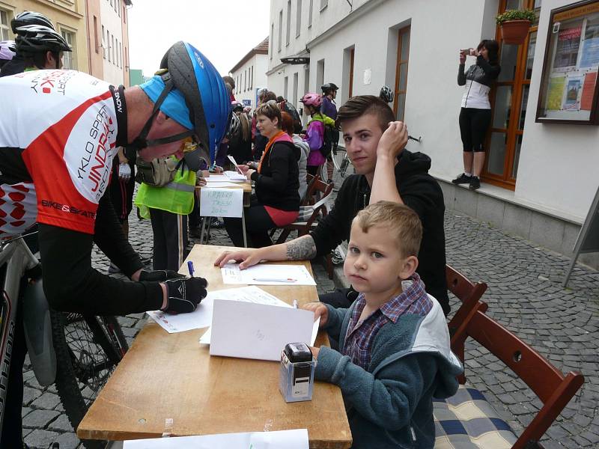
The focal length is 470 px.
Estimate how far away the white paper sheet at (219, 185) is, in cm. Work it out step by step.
Opposite edges: (205, 184), (240, 184)
Actual size parallel to the image plane ≈ 38.3 cm
Size in pixels = 240 - 205 = 35 px
Depth = focal length * actual size / size in pixels = 470 * 38.3 / 35 = 514.3 cm
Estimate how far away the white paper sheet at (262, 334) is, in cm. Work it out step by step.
Opposite edges: (210, 327), (311, 336)
Actual size parallel to the image plane ≈ 29.9 cm
Size in pixels = sqrt((311 - 210)^2 + (336 - 327)^2) = 101 px
Depth = focal length * actual size / size in pixels = 470 * 29.9 / 101 = 139.1 cm
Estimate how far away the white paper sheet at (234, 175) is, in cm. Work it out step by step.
Opposite edges: (223, 174), (247, 178)
Actual size parallel to the image plane ≈ 29.2 cm
Size in pixels = sqrt((247 - 223)^2 + (178 - 174)^2) = 24 px
Depth = focal length * actual size / size in pixels = 470 * 29.2 / 24 = 571.8 cm
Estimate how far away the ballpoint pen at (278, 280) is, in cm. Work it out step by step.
Opposite edges: (253, 280), (298, 280)
Actual size parallel to the image plane ≈ 20.1 cm
Size in pixels = 298 - 253 = 45 px
Depth = focal length * actual size / size in pixels = 470 * 20.1 / 45 = 209.9 cm
